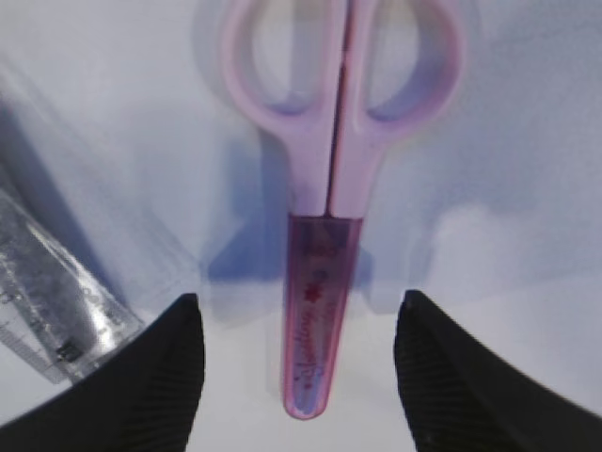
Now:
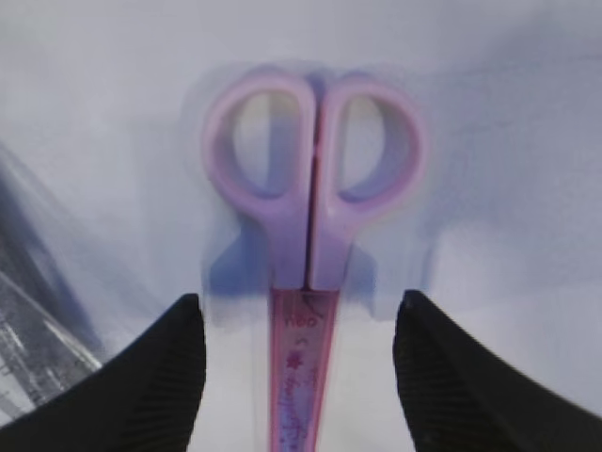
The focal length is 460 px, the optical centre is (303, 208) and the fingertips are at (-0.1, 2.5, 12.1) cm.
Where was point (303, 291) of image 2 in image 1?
[324, 218]
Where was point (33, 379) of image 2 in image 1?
[34, 308]
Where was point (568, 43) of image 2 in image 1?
out of view
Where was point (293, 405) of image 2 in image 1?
[310, 341]
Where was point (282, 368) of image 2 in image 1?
[299, 300]
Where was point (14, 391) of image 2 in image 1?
[15, 321]
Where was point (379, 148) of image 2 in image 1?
[411, 62]
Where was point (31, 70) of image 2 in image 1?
out of view
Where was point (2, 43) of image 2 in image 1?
out of view
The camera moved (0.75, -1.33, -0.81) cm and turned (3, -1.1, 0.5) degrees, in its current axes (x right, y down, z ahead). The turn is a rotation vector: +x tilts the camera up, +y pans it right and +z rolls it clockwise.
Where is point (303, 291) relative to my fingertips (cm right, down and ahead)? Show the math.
In image 1: (324, 218)
Lens distortion: small
Corrected for the turn = (324, 218) rotated by (-3, 1.1, -0.5) degrees = (333, 242)
Shift in y = 242 - 291 = -49 px
Pixels from centre = 242 - 208 = 34 px
Depth = (focal length * move down - pixels from centre * move ahead) / shift = (460 * (-1.33) - 34 * (-0.81)) / (-49) = (-611.8 - (-27.54)) / (-49) = -584.26 / (-49) = 11.9 cm
Right of the camera = (x - centre x) * depth / focal length = (303 - 303) * 11.9 / 460 = 0.0 cm
Down from the camera = (y - centre y) * depth / focal length = (291 - 208) * 11.9 / 460 = 2.1 cm
From the fingertips = (right, down, depth) - fingertips = (0.0, 2.1, 11.9) - (-0.1, 2.5, 12.1) = (0.1, -0.4, -0.2) cm
Between the fingers? yes
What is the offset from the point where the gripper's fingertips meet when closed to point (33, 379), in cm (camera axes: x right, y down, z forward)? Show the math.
In image 1: (34, 308)
Lens distortion: small
Corrected for the turn = (34, 308) rotated by (-3, 1.1, -0.5) degrees = (43, 335)
Shift in y = 335 - 379 = -44 px
Pixels from centre = 335 - 208 = 127 px
Depth = (focal length * move down - pixels from centre * move ahead) / shift = (460 * (-1.33) - 127 * (-0.81)) / (-44) = (-611.8 - (-102.87)) / (-44) = -508.93 / (-44) = 11.6 cm
Right of the camera ≈ -6.7 cm
Down from the camera ≈ 4.2 cm
From the fingertips = (right, down, depth) - fingertips = (-6.7, 4.2, 11.6) - (-0.1, 2.5, 12.1) = (-6.6, 1.7, -0.5) cm
Between the fingers? no
